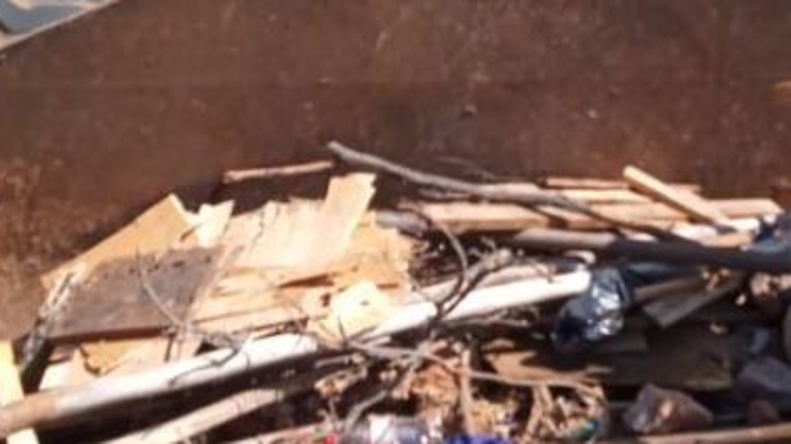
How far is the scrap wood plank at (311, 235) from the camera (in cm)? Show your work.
Opposite edges: (231, 264), (370, 208)
True size ~ 39.8 cm
Size in the image = sqrt((370 - 231)**2 + (264 - 208)**2) = 150 px
Focal length ~ 1730 px
Distance = focal length * true size / size in the image = 1730 * 39.8 / 150 = 459.0 cm
